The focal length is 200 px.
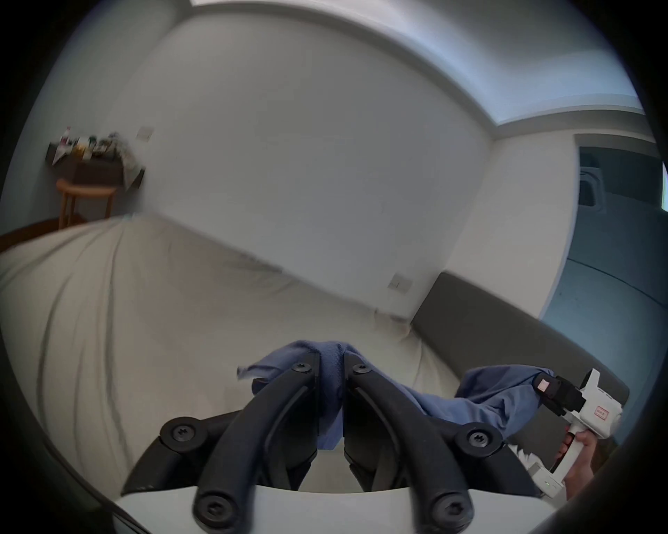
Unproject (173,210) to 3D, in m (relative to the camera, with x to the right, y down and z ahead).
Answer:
(-1.034, -0.370, 0.969)

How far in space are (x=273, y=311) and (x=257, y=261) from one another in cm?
51.2

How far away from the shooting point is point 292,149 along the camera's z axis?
1.009m

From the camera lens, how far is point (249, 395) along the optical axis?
344 millimetres

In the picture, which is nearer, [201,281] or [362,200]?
[201,281]

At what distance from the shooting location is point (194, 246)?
853 millimetres

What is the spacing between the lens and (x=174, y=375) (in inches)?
10.75

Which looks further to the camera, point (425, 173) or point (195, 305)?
point (425, 173)

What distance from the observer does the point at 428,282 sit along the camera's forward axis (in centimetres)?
139.2

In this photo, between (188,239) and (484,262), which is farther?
(484,262)

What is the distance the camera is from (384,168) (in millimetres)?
1121

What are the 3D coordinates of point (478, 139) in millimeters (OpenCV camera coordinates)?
(1225, -1088, 1147)

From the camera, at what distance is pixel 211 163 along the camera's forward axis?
0.942 m

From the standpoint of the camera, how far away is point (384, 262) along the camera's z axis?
4.243 feet

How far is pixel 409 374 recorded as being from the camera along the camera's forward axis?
72.8cm

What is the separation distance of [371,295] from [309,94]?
1.403 meters

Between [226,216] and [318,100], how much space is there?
2.992 feet

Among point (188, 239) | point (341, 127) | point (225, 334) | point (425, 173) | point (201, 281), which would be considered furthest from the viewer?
point (425, 173)

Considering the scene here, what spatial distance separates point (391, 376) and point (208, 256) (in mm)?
976

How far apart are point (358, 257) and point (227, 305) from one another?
857mm

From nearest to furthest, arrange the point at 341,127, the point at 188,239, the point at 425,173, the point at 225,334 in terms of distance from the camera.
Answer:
the point at 225,334
the point at 188,239
the point at 341,127
the point at 425,173

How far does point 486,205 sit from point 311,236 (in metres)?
1.315

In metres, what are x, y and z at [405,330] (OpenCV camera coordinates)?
(0.477, 0.423, 1.240)
